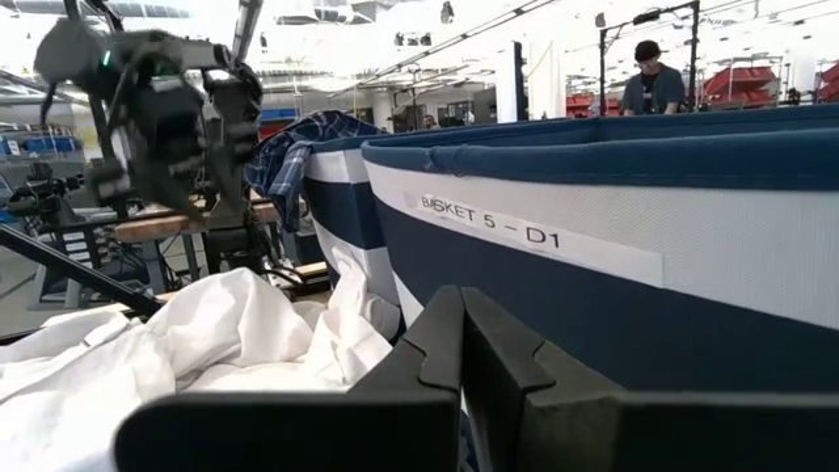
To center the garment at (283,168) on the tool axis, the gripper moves 16.1 centimeters left and 4.3 centimeters down.
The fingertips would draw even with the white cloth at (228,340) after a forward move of 25.2 centimeters.
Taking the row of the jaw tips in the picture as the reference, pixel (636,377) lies below it.
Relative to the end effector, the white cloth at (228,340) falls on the left.
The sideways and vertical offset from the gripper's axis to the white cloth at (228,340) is 19.5 centimeters left and 18.6 centimeters down.
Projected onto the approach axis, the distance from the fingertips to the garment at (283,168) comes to 37.3 centimeters.
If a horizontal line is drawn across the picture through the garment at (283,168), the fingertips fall below it.
